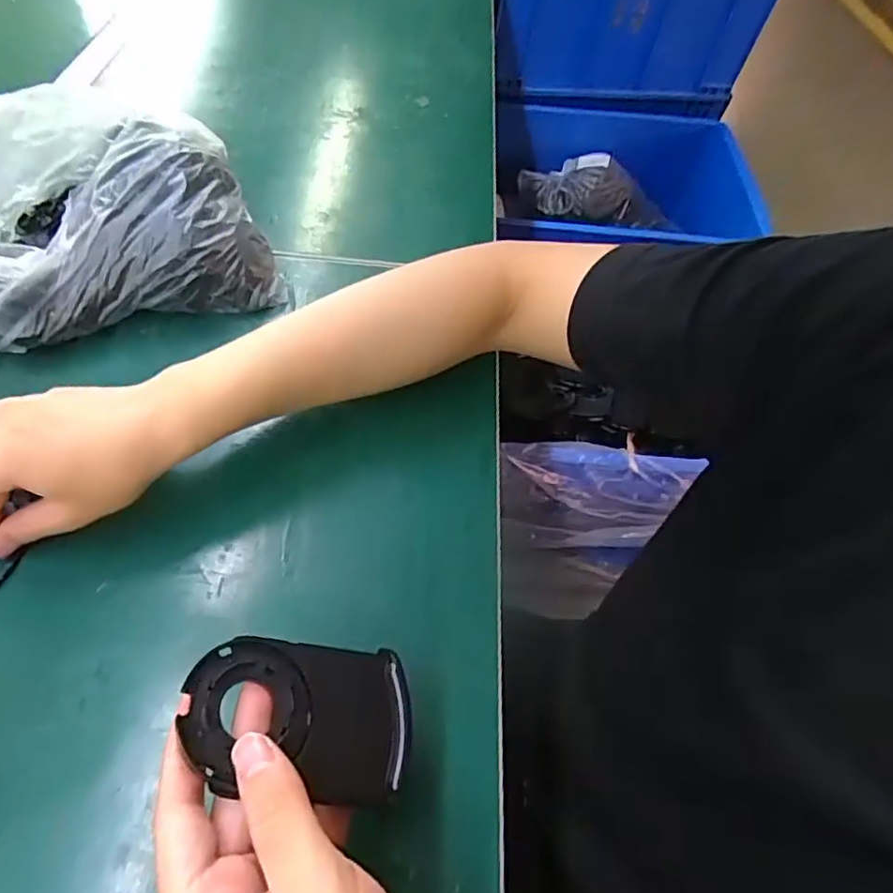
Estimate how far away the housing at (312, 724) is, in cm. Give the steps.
Endpoints: (175, 721), (411, 721)
Actual size ≈ 9.5 cm
Apparent size = 411 − 175 = 236 px
Focal length ≈ 600 px
Depth = focal length × actual size ÷ apparent size = 600 × 9.5 ÷ 236 = 24.2 cm
